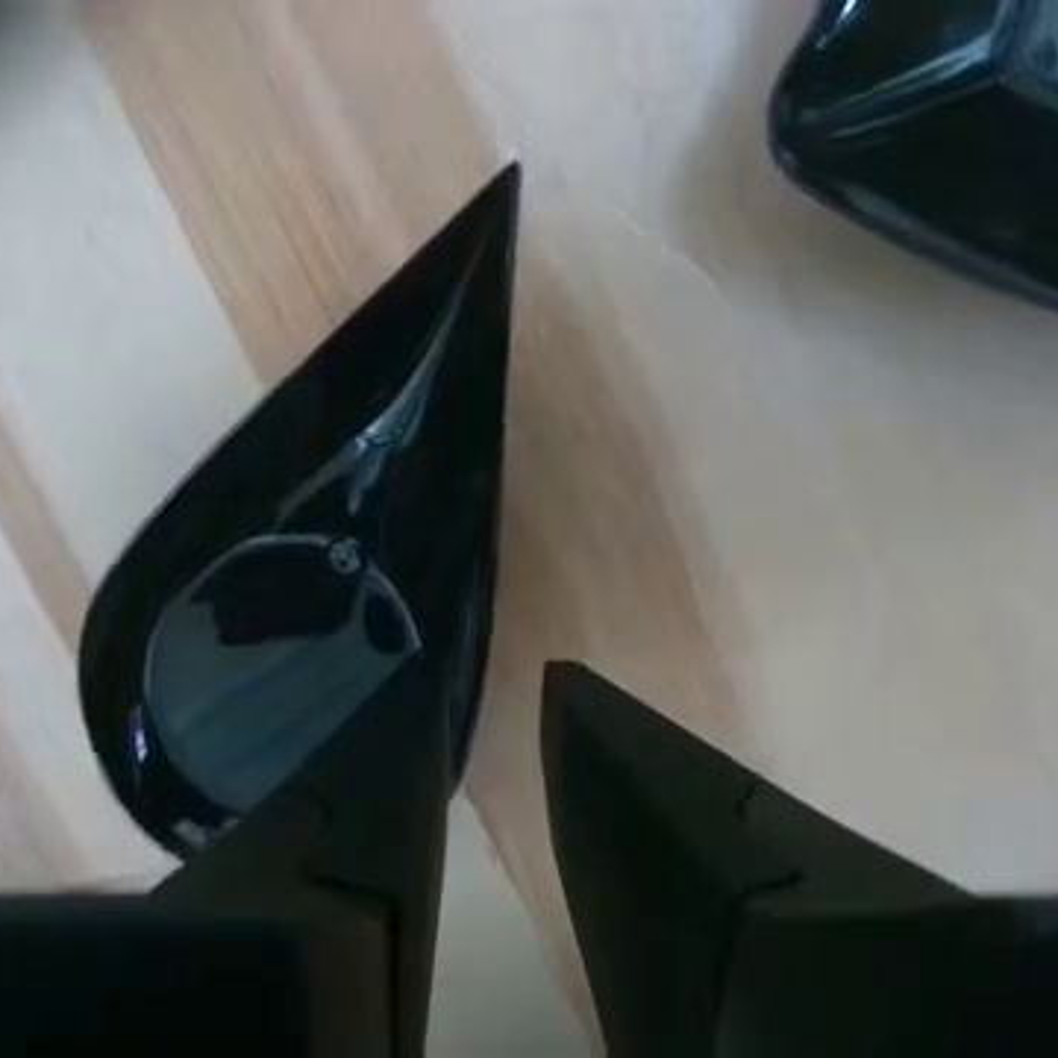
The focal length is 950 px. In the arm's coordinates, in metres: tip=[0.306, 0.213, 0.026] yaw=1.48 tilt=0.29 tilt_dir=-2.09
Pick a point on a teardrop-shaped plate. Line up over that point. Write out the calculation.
Teardrop-shaped plate: pixel (315, 574)
Spot straight below the gripper: (519, 638)
Error right in the picture: about -0.021 m
Error up in the picture: about 0.014 m
Picture right, in the arm's axes = (cos(yaw), sin(yaw)) = (cos(1.48), sin(1.48)) = (0.091, 0.996)
Picture up, in the arm's axes = (-sin(yaw), cos(yaw)) = (-0.996, 0.091)
Move = error right * picture right + error up * picture up = -0.021 * (0.091, 0.996) + 0.014 * (-0.996, 0.091) = (-0.016, -0.020) m
New position = tip + move = (0.306, 0.213) + (-0.016, -0.020) = (0.290, 0.193) m
Distance to move = sqrt((-0.016)^2 + (-0.020)^2) = 0.026 m
Lined up before moving (within 0.02 m)? 0.026 >= 0.02, so no
